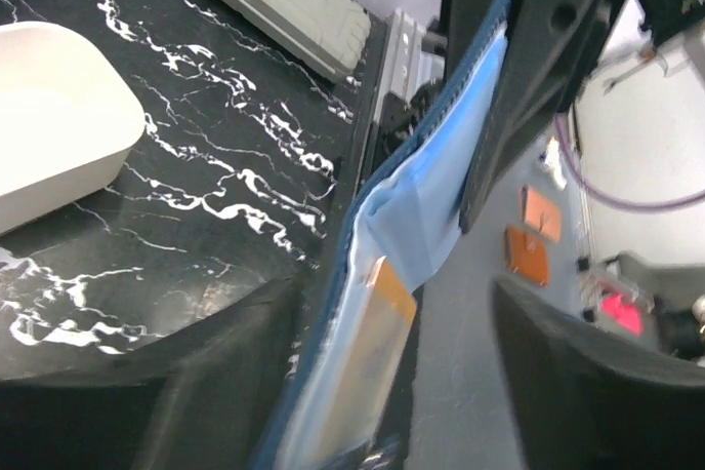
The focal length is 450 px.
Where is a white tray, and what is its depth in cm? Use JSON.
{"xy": [58, 121], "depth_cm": 36.0}
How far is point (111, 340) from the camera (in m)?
0.335
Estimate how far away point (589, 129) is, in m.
3.041
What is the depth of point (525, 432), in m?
0.107
